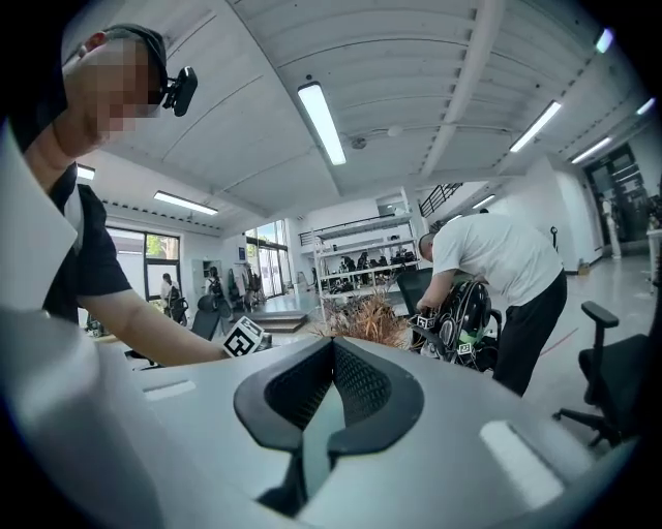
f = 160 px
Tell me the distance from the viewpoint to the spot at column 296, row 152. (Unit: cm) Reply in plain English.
From the viewpoint of this photo, the spot at column 296, row 152 is 202 cm away.
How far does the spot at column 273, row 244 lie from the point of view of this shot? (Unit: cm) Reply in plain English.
The range from the camera to the spot at column 273, row 244 is 485 cm.
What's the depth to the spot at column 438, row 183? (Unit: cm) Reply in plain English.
Relative to the camera, the spot at column 438, row 183 sits at a depth of 289 cm.
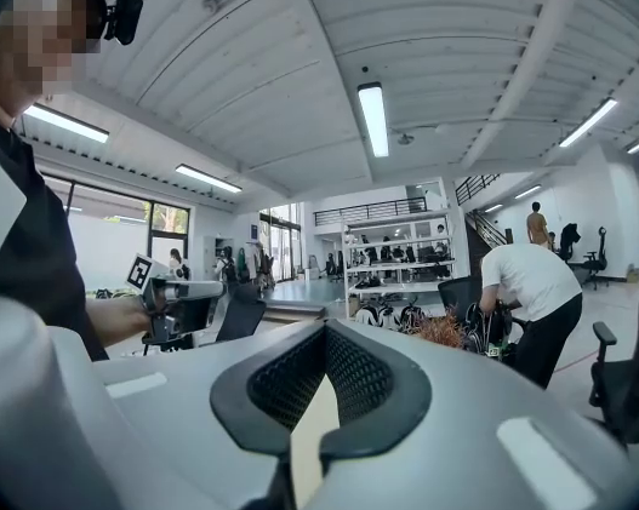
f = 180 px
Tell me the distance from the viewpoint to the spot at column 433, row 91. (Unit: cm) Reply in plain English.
From the viewpoint of this photo, the spot at column 433, row 91 is 129 cm away.
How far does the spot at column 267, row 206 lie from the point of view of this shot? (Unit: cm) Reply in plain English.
The range from the camera to the spot at column 267, row 206 is 435 cm.
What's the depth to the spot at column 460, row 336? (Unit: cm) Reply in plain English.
Relative to the camera, the spot at column 460, row 336 sits at a depth of 54 cm.
